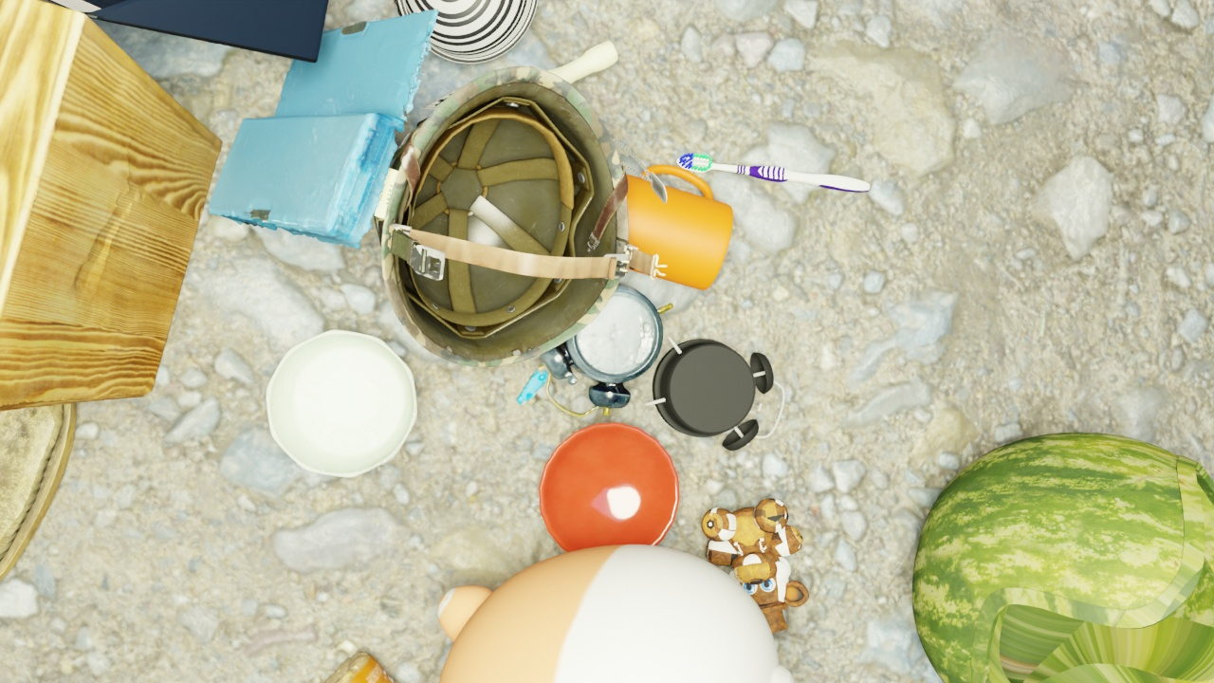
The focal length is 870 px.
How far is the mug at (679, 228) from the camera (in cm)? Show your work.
Edges: (680, 167), (680, 284)
Actual size: about 10.2 cm
Size in the image = 284 - 167 = 117 px
Depth = focal length * actual size / size in the image = 870 * 10.2 / 117 = 75.8 cm
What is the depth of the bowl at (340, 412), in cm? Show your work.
Edges: (265, 403), (417, 403)
Actual size: about 12.5 cm
Size in the image = 417 - 265 = 152 px
Depth = focal length * actual size / size in the image = 870 * 12.5 / 152 = 71.5 cm
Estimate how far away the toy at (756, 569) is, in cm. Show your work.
Edges: (759, 501), (782, 630)
Actual size: about 11.6 cm
Size in the image = sqrt((782 - 759)^2 + (630 - 501)^2) = 131 px
Depth = focal length * actual size / size in the image = 870 * 11.6 / 131 = 77.0 cm
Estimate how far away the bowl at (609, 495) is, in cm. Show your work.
Edges: (538, 487), (679, 487)
Actual size: about 12.3 cm
Size in the image = 679 - 538 = 141 px
Depth = focal length * actual size / size in the image = 870 * 12.3 / 141 = 75.9 cm
